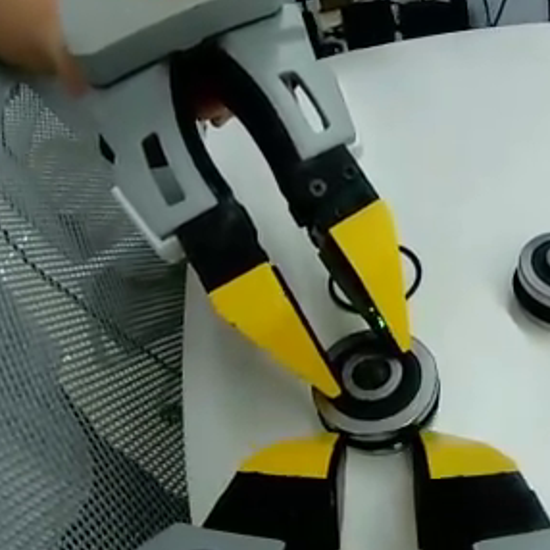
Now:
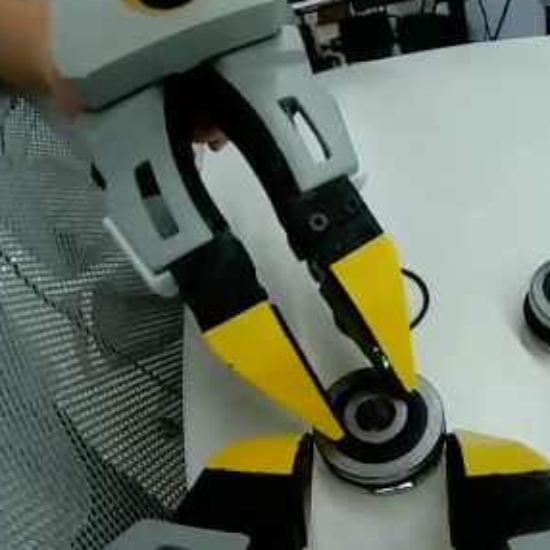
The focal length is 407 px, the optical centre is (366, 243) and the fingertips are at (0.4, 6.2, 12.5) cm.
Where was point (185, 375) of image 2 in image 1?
[188, 341]
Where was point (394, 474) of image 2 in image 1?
[388, 431]
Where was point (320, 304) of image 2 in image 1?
[319, 268]
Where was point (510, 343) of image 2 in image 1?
[499, 314]
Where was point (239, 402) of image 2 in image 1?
[241, 365]
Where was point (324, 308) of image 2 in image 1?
[322, 271]
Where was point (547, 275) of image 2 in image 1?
[535, 250]
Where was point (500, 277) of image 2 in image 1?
[492, 252]
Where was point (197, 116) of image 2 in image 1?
[201, 92]
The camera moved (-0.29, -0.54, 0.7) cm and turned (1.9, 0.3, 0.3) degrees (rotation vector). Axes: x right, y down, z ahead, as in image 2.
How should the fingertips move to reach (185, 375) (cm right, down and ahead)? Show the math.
Same point in image 1: (188, 341)
Lens distortion: too large to triangulate
Estimated depth ~ 16.5 cm
Right of the camera ~ -8.2 cm
Down from the camera ~ 6.0 cm
Offset = (right, down, depth) - fingertips = (-8.2, 6.0, 16.5) - (0.4, 6.2, 12.5) = (-8.6, -0.2, 4.0) cm
Between the fingers? no
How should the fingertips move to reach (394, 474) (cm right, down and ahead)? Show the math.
Same point in image 1: (388, 431)
Lens distortion: too large to triangulate
Estimated depth ~ 10.5 cm
Right of the camera ~ 0.8 cm
Down from the camera ~ 6.7 cm
Offset = (right, down, depth) - fingertips = (0.8, 6.7, 10.5) - (0.4, 6.2, 12.5) = (0.4, 0.5, -2.0) cm
Between the fingers? yes
